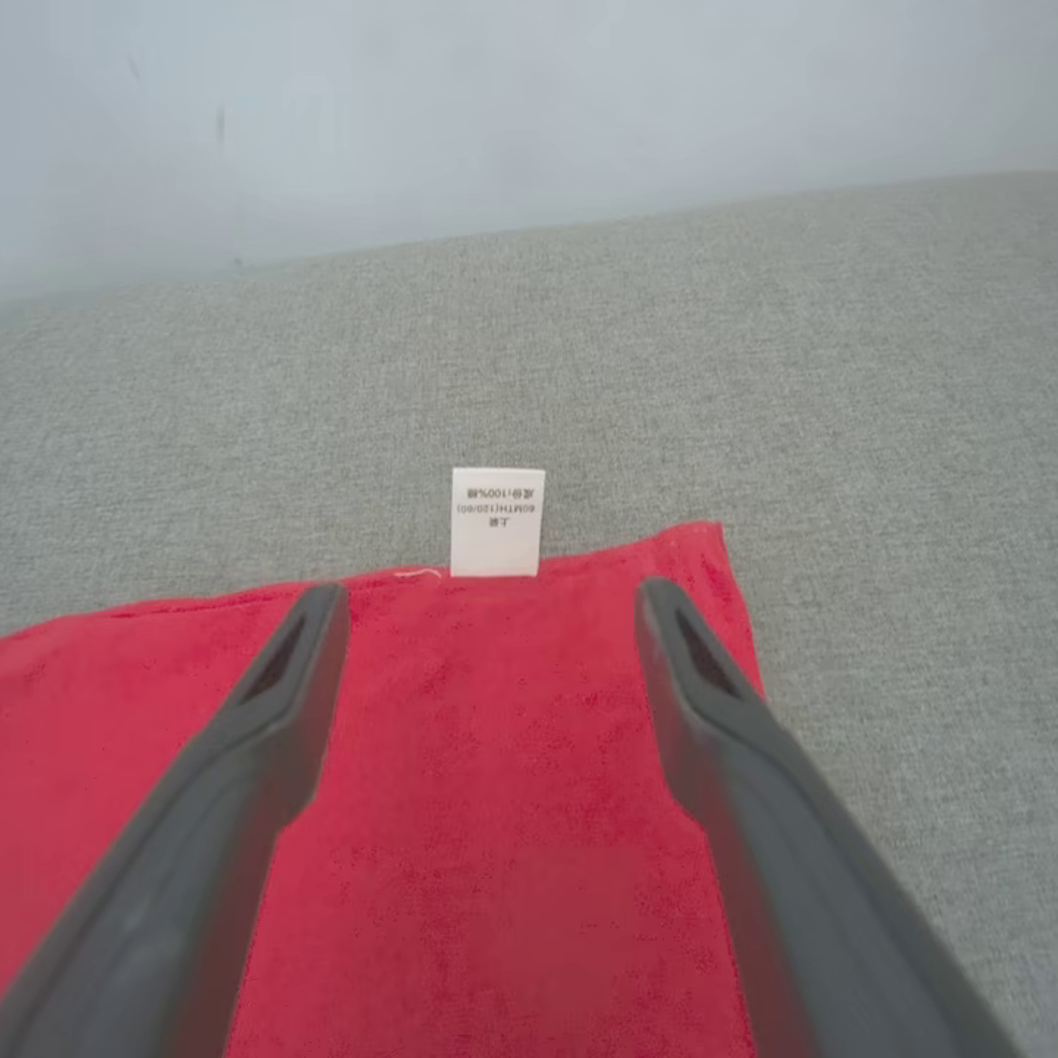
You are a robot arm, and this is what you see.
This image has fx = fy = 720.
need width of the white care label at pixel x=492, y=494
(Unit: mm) About 24 millimeters.
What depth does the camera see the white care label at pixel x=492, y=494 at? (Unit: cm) About 19.5 centimeters.
